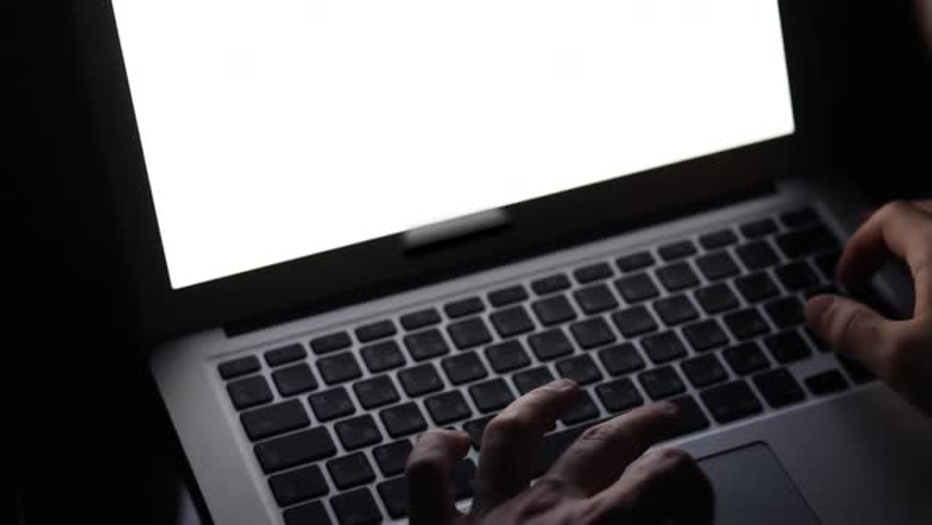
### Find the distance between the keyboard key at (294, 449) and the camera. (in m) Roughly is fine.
0.70 m

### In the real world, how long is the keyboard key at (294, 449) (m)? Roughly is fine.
0.03 m

